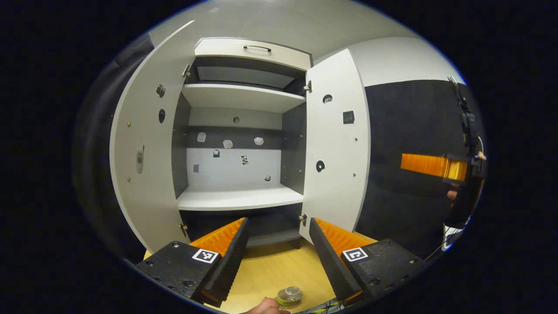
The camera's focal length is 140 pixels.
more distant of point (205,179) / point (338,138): Point (205,179).
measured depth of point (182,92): 35.4 cm.
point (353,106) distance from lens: 30.1 cm.
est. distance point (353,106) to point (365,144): 12.0 cm.
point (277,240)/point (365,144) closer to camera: Point (365,144).
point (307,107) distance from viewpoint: 47.7 cm.
